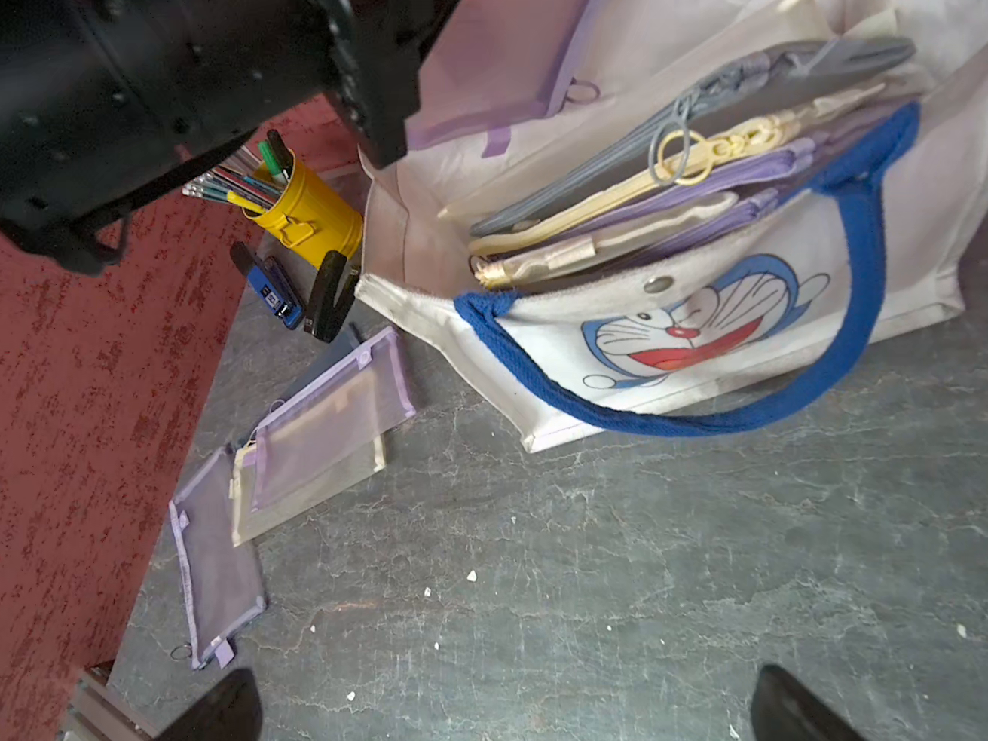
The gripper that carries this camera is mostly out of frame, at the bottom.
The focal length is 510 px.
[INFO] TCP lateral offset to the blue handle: 126 mm to the right
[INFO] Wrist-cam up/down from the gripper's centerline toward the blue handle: Up
